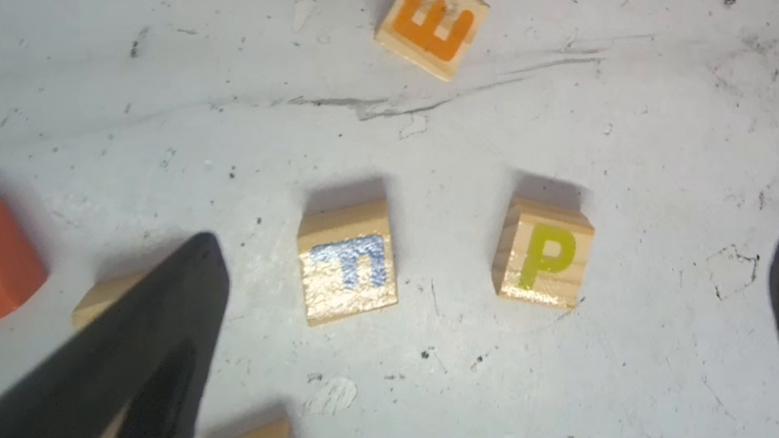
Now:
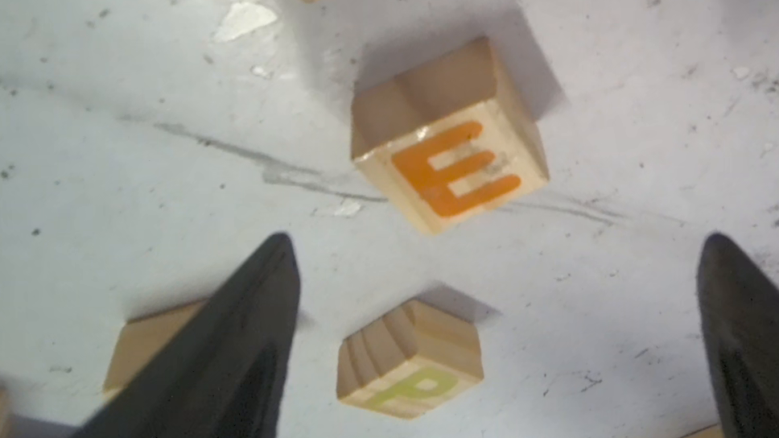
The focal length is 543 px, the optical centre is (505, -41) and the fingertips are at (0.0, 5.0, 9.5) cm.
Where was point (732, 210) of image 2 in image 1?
[677, 8]
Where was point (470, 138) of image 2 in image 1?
out of view
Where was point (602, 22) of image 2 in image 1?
out of view
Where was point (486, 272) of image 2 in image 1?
[546, 147]
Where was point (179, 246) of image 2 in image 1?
[335, 199]
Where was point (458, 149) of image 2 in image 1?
[422, 5]
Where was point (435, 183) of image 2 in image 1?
[427, 36]
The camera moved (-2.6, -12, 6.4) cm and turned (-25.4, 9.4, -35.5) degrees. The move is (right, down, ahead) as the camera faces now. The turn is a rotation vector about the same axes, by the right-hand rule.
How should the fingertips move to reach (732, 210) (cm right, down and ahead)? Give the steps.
Match in image 1: (677, 8)
Lens distortion: small
With the camera's turn undone = (677, 8) rotated by (25.4, -9.4, 35.5) degrees = (604, -157)
Parallax in y = -157 − 210 = -367 px
Pixels from centre = -157 − (-41) = -116 px
Depth = (focal length × move down − pixels from centre × move ahead) ÷ parallax = (543 × (-12) − (-116) × 6.4) ÷ (-367) = (-6516 − (-742.4)) ÷ (-367) = -5773.6 ÷ (-367) = 15.7 cm
Right of the camera ≈ 6.6 cm
Down from the camera ≈ 6.8 cm
From the fingertips = (right, down, depth) − fingertips = (6.6, 6.8, 15.7) − (0.0, 5.0, 9.5) = (6.6, 1.8, 6.2) cm
Between the fingers? no
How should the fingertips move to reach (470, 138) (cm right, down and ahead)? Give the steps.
Match in image 1: out of view, so can't triangulate
Estimated depth ≈ 10.0 cm
Right of the camera ≈ -0.6 cm
Down from the camera ≈ 3.1 cm
From the fingertips = (right, down, depth) − fingertips = (-0.6, 3.1, 10.0) − (0.0, 5.0, 9.5) = (-0.6, -1.9, 0.5) cm
Between the fingers? maybe
